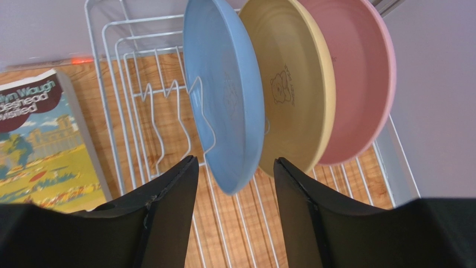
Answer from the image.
Forward gap along the approach axis between gripper tips and the pink plate near <357, 78>? Use cm. Don't use digits.
Eleven centimetres
What's the approach distance from the fingertips to the pale yellow plate near <290, 95>? Use cm. Don't use digits.
Eleven centimetres
Relative to my gripper, is the pink plate near <357, 78> on the left or the right?
Right
side-to-side offset of the pale yellow plate near <290, 95> from fingertips
Use cm. Don't use digits.
Right: six centimetres
